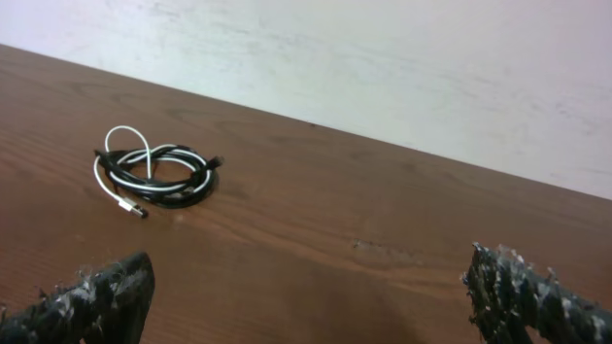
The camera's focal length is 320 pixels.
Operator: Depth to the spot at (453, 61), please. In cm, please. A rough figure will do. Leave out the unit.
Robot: 52
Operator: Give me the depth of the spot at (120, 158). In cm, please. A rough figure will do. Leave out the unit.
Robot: 38
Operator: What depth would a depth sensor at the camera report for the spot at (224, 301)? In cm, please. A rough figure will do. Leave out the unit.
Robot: 27
